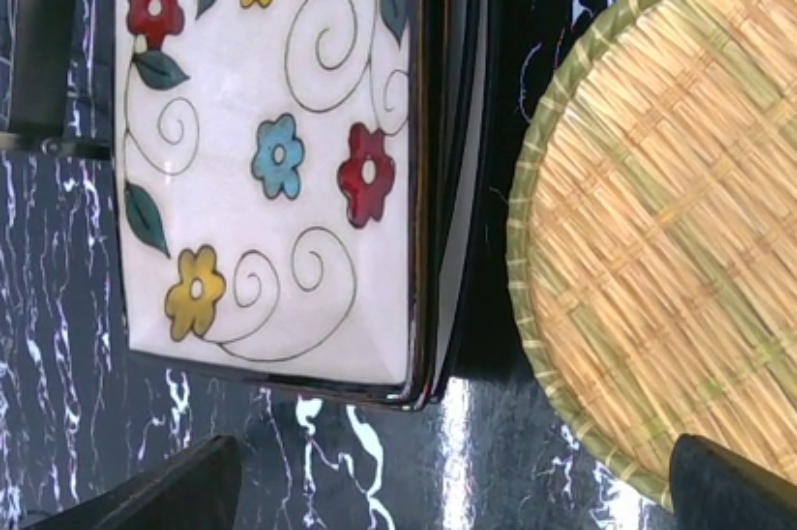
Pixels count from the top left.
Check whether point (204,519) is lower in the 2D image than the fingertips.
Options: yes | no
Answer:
yes
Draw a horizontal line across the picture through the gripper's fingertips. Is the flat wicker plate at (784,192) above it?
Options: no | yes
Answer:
yes
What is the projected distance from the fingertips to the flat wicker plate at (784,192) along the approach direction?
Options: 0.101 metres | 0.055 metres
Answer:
0.101 metres
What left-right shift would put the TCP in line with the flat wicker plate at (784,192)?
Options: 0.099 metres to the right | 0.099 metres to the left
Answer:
0.099 metres to the right
